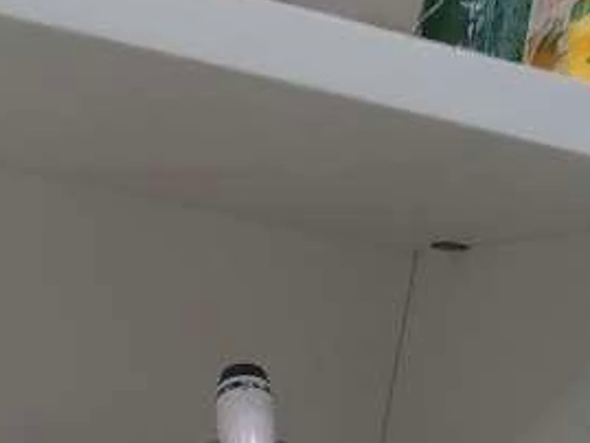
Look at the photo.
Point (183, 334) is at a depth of 42 centimeters.
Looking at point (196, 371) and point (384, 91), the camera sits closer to point (384, 91).
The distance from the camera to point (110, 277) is 41 centimeters.
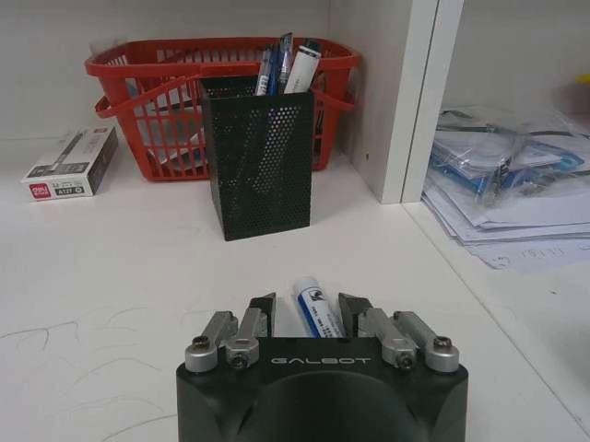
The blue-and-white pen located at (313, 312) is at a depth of 20 centimeters.
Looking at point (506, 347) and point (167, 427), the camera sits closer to point (167, 427).
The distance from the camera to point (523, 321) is 22 centimeters.
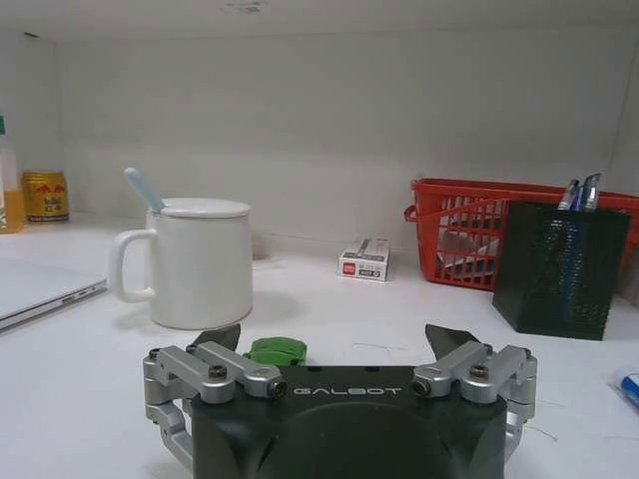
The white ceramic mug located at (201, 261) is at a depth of 30 centimeters.
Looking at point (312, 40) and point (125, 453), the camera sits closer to point (125, 453).
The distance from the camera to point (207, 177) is 70 centimeters.
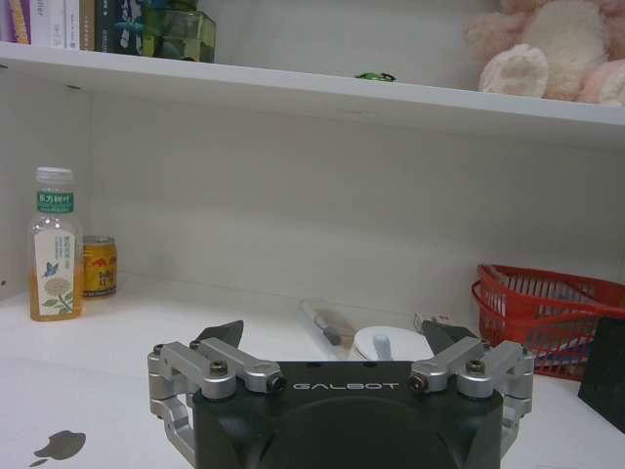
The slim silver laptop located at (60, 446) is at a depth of 30 centimeters.
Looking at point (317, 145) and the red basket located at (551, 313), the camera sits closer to the red basket located at (551, 313).
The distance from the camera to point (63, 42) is 49 centimeters.
